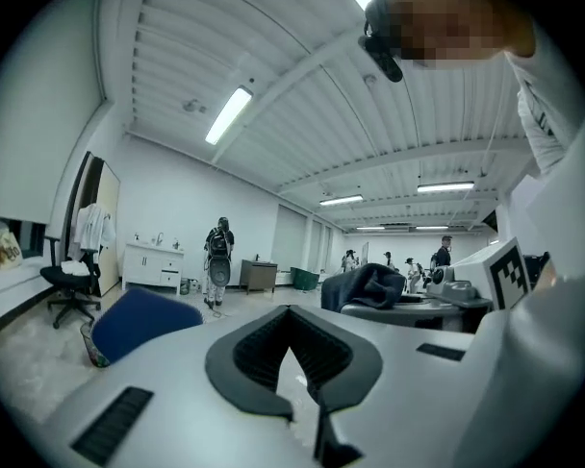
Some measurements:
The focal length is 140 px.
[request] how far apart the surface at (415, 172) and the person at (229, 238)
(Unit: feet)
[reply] 12.8 feet.
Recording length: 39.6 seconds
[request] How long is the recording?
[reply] 39.6 seconds
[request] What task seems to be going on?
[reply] Someone seems to be moving a gripper-mounted camera through a large room, with nothing held in its jaws.
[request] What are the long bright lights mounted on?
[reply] Ceiling
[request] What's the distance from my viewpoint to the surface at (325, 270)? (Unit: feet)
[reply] 17.3 feet.
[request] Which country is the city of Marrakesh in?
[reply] Marrakesh is in Morocco.
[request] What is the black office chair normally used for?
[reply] It is normally used for sitting at a desk or table.
